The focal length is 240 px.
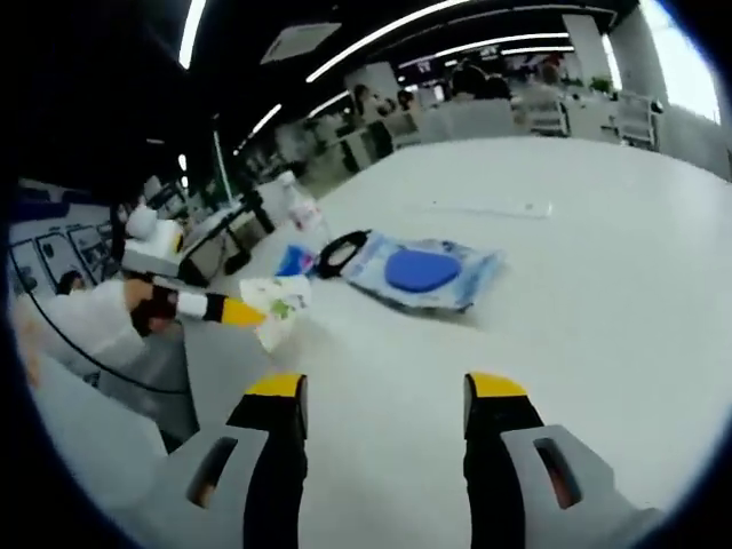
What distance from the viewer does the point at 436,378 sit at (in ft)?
0.667

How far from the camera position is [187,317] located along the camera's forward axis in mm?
519

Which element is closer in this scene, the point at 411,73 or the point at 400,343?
the point at 400,343

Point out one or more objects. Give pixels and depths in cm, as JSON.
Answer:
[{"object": "paper cup", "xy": [278, 303], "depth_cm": 25.7}, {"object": "wipes pack", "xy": [426, 272], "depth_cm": 30.5}]

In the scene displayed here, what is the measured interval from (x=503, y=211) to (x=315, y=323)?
13.92 inches

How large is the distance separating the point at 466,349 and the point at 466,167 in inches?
21.29

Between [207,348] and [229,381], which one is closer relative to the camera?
[229,381]

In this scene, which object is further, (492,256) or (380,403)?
(492,256)

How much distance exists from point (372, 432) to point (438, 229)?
324mm

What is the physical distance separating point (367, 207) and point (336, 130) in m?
4.166

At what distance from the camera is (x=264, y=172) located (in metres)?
4.346

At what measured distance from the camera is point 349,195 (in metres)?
0.738

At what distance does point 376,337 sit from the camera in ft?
0.879

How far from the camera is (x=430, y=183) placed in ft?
1.895

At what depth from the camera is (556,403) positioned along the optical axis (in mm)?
134

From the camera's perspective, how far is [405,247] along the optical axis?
14.58 inches

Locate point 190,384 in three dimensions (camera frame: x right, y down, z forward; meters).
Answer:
(-0.338, 0.210, 0.300)

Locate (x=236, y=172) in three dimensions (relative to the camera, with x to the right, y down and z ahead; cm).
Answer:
(-45.6, -31.0, 63.7)
